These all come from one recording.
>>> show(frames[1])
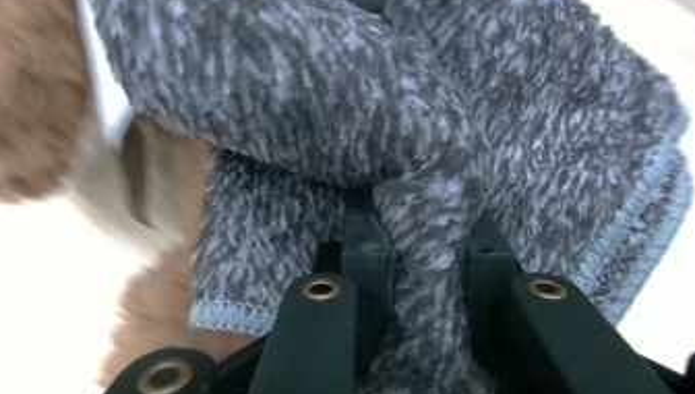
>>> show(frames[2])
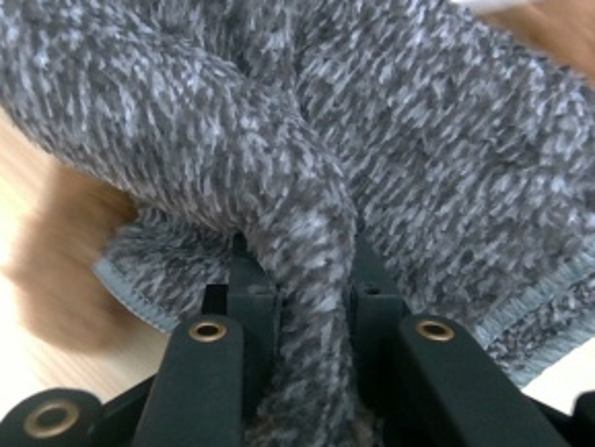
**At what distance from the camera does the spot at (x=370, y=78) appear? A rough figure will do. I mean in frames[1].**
From the lens, the spot at (x=370, y=78) is about 84 mm away.

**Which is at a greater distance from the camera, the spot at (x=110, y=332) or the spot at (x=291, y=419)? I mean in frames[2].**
Depth comparison of the spot at (x=110, y=332) and the spot at (x=291, y=419): the farther is the spot at (x=110, y=332).

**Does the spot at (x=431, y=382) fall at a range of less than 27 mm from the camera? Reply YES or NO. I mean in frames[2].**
NO

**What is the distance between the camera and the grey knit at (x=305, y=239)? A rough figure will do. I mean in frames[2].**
Looking through the camera, the grey knit at (x=305, y=239) is about 84 mm away.

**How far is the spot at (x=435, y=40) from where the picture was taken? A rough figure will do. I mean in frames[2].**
The z-distance from the camera to the spot at (x=435, y=40) is 118 mm.

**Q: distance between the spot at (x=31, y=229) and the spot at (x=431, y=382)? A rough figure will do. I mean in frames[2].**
The estimated distance from the spot at (x=431, y=382) to the spot at (x=31, y=229) is 162 mm.

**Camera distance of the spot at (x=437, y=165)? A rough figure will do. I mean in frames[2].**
Seen from the camera, the spot at (x=437, y=165) lies at a depth of 118 mm.

